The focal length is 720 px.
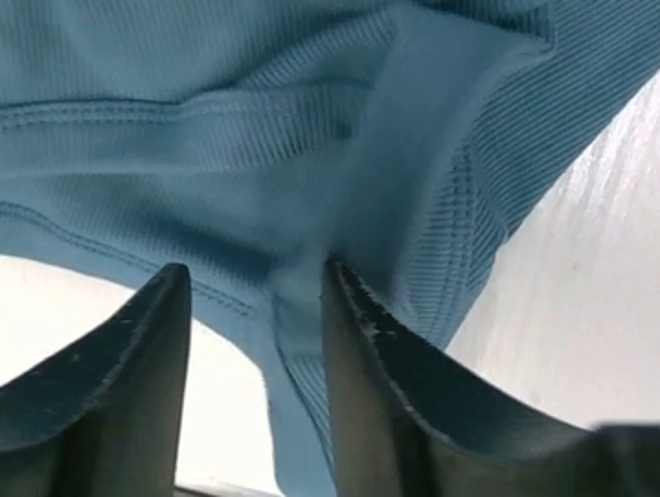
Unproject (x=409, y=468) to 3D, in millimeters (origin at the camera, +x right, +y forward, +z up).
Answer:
(7, 69, -20)

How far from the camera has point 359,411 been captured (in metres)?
0.10

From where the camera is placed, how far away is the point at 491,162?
171 mm

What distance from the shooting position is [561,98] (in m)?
0.17

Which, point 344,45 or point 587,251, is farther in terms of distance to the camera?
point 587,251

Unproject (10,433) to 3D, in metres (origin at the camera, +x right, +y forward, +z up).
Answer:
(-0.029, 0.066, -0.017)

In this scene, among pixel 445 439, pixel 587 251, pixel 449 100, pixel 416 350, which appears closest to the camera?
pixel 445 439

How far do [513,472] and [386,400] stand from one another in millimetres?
39

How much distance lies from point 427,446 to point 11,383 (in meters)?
0.05

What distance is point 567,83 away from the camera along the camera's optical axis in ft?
0.55

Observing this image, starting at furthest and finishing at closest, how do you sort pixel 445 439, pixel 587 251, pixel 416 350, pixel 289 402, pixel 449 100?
pixel 587 251
pixel 289 402
pixel 449 100
pixel 416 350
pixel 445 439

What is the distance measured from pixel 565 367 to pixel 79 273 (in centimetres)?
14.4

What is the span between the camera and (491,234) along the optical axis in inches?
6.99

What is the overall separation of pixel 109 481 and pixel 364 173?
0.09 meters

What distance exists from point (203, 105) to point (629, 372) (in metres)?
0.14

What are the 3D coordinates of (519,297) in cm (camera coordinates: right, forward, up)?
(5.2, 20.5, -1.3)

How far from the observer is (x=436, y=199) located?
6.15 inches

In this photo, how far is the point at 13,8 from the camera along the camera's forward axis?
147 millimetres

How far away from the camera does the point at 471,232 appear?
0.17 m

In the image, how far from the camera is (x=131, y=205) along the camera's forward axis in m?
0.19

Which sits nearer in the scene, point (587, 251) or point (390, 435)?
point (390, 435)

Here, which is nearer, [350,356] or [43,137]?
[350,356]

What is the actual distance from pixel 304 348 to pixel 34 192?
0.09 m
